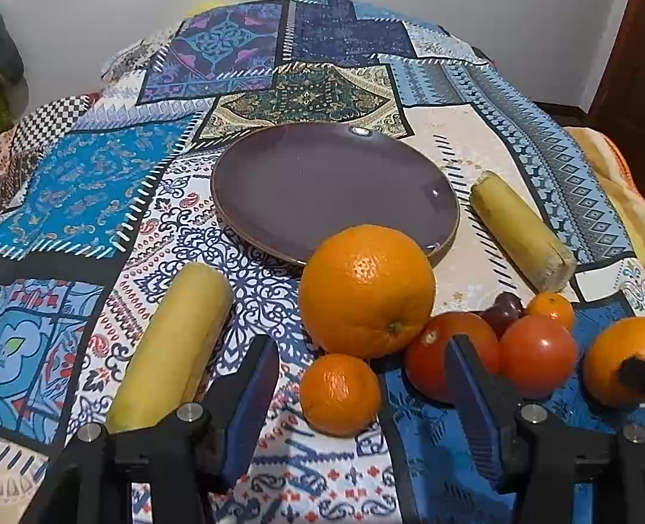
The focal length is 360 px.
the depth at the point at (176, 38)?
46.7 cm
How far is the small tangerine located at (340, 394) from me, looking through this camera?
14.7 cm
Determine the distance from the patchwork cloth located at (84, 176) to the purple plate located at (302, 176).
23.3 cm
If I'm looking through this camera, how far away is the patchwork cloth located at (84, 176)?
30.9 cm
distance the point at (202, 330) and the small tangerine located at (340, 394)
7.5 cm
Which of the point at (521, 63) or the purple plate located at (302, 176) is the shorter distance from the camera?
The purple plate located at (302, 176)
Give me the depth of the point at (86, 267).
22.3 cm
